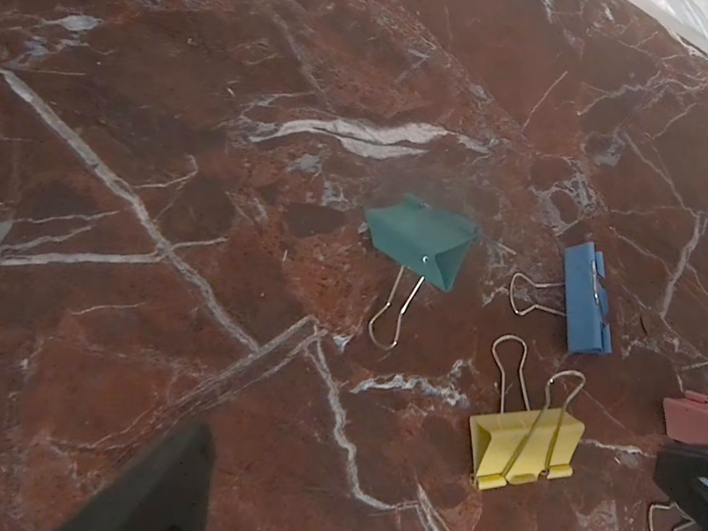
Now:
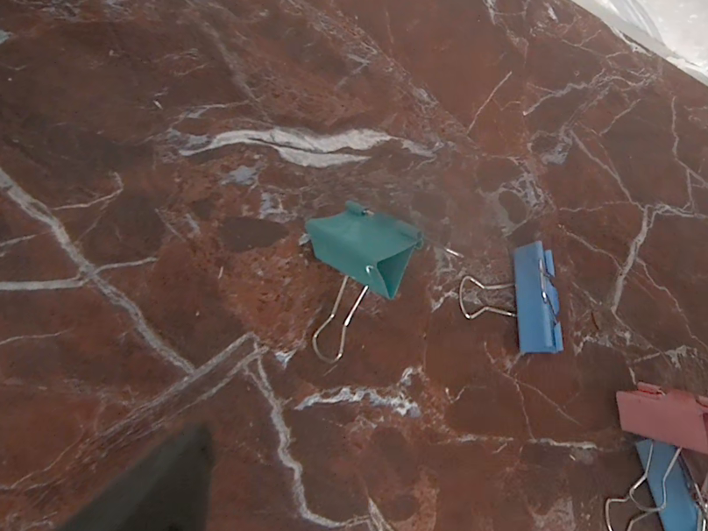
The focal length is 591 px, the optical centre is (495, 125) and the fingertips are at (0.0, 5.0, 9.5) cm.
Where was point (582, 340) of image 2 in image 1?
[630, 344]
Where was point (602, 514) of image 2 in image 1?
[646, 520]
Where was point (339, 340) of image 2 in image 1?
[394, 328]
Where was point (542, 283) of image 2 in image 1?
[594, 284]
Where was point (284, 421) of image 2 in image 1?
[340, 402]
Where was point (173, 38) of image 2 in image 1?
[245, 28]
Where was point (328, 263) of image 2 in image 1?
[385, 252]
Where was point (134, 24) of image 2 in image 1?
[211, 14]
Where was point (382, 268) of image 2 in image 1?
[439, 260]
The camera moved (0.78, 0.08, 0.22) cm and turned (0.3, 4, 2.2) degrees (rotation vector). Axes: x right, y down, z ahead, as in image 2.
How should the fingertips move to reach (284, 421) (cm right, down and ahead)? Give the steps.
In image 1: (340, 402)
Lens distortion: small
With the camera's turn undone = (340, 402) rotated by (-0.3, -4, -2.2) degrees = (306, 418)
Disparity in x = 306 - 284 = 22 px
Pixels from centre = 306 - 495 = -189 px
Depth = (focal length · move right - pixels from centre · move ahead) / disparity = (591 · 0.78 - (-189) · 0.22) / 22 = (460.98 - (-41.58)) / 22 = 502.56 / 22 = 22.8 cm
Right of the camera ≈ -8.2 cm
Down from the camera ≈ 10.7 cm
From the fingertips = (right, down, depth) - fingertips = (-8.2, 10.7, 22.8) - (0.0, 5.0, 9.5) = (-8.2, 5.7, 13.3) cm
Would closing now pinch that exact spot? no
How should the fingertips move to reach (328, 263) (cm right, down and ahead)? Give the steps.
In image 1: (385, 252)
Lens distortion: small
With the camera's turn undone = (385, 252) rotated by (-0.3, -4, -2.2) degrees = (347, 262)
Disparity in x = 347 - 328 = 19 px
Pixels from centre = 347 - 495 = -148 px
Depth = (focal length · move right - pixels from centre · move ahead) / disparity = (591 · 0.78 - (-148) · 0.22) / 19 = (460.98 - (-32.56)) / 19 = 493.54 / 19 = 26.0 cm
Right of the camera ≈ -7.4 cm
Down from the camera ≈ 5.7 cm
From the fingertips = (right, down, depth) - fingertips = (-7.4, 5.7, 26.0) - (0.0, 5.0, 9.5) = (-7.4, 0.7, 16.5) cm
Would closing now pinch that exact spot? no
